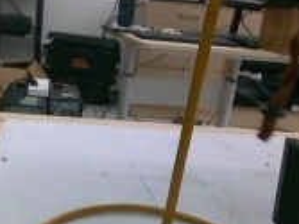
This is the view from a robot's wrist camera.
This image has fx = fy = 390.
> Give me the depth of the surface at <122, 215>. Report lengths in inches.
10.9 in.
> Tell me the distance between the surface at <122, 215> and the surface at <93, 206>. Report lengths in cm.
2.2 cm.
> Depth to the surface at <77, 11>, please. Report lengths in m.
3.280 m.
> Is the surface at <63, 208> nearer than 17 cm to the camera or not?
No.
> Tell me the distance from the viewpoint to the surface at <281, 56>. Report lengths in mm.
1696 mm.
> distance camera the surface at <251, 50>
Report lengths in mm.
1715 mm.
